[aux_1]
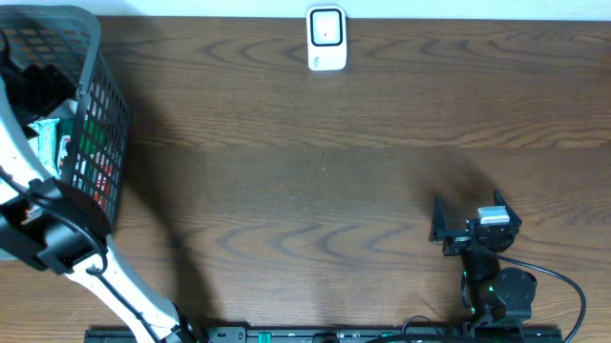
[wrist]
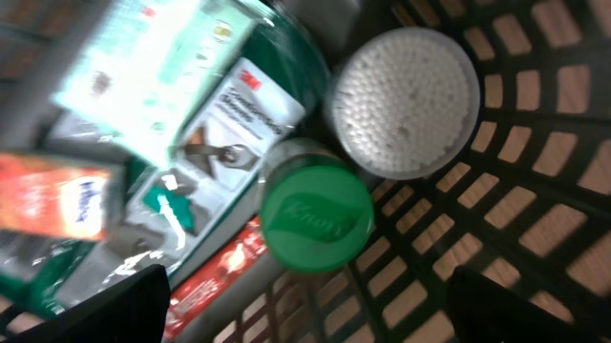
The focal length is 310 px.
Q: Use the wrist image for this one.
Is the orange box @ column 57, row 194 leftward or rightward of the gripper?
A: Left
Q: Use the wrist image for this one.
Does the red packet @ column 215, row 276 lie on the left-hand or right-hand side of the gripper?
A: Left
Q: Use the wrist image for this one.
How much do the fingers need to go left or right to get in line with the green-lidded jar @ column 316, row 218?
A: Right by 0.5 cm
